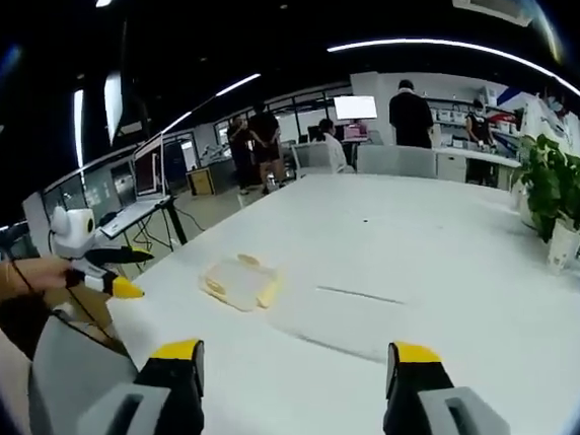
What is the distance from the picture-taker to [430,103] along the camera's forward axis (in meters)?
3.368

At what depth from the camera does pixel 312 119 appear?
5215mm

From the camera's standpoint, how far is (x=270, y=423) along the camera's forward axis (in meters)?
0.147

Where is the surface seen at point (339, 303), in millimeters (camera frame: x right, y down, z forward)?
(77, 134, 309)

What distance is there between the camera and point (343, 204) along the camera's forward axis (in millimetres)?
722

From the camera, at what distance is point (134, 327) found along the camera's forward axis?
1.003 feet

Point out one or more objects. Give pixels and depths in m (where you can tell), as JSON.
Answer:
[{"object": "plant", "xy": [566, 199]}, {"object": "container", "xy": [239, 281], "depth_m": 0.404}]

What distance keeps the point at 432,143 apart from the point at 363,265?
249.7 centimetres

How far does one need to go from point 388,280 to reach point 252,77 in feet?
15.514

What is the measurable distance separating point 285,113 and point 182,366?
6046 mm

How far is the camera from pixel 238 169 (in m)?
4.389

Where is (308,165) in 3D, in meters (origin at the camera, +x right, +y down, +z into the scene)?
(0.209, -0.589, 2.369)

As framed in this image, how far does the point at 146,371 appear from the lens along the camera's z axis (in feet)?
0.186

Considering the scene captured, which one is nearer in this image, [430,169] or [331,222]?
[331,222]

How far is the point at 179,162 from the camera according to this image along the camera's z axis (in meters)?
5.599

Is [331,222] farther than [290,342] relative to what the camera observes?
Yes

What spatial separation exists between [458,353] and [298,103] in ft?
19.694

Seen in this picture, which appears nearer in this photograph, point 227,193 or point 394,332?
point 394,332
